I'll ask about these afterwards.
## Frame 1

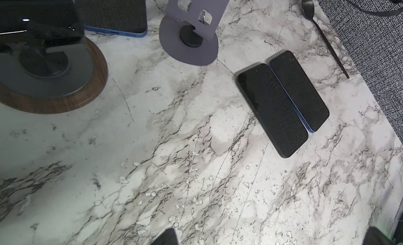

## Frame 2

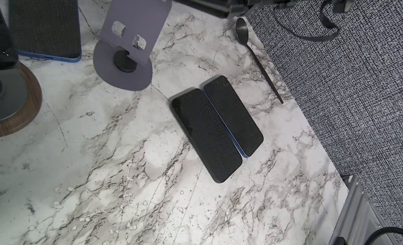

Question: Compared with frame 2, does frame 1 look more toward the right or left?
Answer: Left.

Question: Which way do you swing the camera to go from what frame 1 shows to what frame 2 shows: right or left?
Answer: Right.

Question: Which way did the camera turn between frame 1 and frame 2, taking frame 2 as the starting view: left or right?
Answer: Left.

